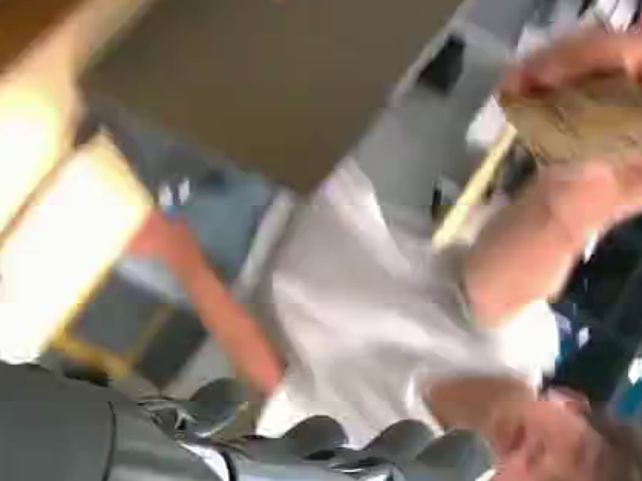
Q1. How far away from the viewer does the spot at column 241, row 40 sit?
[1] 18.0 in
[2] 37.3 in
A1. [1]

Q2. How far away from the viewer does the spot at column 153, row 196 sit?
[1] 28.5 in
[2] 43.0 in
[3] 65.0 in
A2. [1]

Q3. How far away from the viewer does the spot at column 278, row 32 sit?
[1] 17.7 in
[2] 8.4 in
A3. [1]

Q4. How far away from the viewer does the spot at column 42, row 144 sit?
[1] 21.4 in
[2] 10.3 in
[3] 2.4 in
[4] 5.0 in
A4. [1]

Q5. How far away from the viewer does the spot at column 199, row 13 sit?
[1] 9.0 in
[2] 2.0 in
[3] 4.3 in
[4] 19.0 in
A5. [4]

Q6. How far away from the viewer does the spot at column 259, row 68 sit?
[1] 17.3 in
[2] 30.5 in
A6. [1]

